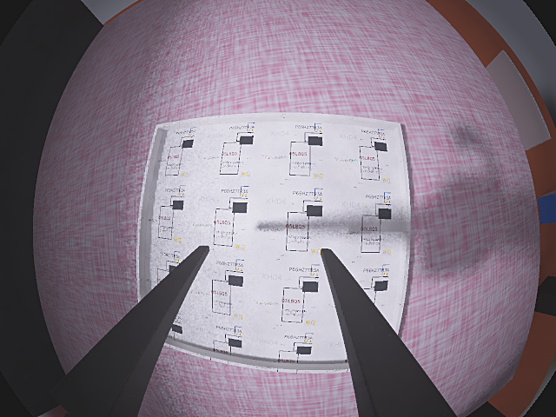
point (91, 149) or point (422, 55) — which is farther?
point (91, 149)

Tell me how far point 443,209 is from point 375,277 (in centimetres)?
9.9

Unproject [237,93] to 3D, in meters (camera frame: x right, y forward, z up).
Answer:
(-0.043, 0.184, 0.121)

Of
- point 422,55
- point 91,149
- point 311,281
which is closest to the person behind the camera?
point 311,281

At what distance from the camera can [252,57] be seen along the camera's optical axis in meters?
0.191

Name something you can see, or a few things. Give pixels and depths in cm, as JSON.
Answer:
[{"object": "tray", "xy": [274, 231], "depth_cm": 15.9}]

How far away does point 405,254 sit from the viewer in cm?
13.8

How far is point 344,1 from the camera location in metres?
0.201

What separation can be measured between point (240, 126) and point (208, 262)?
127 millimetres

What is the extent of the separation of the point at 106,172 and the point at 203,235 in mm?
177

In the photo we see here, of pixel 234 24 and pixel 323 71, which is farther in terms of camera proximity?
pixel 234 24

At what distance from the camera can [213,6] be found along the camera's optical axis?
22.5cm

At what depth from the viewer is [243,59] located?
19.1cm

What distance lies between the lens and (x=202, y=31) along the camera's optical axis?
0.211 metres

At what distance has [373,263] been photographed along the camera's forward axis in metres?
0.148

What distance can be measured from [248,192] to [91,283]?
0.844 ft

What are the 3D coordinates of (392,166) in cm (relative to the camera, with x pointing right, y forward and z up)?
(10.3, 15.7, 3.8)

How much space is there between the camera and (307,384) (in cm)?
14.0
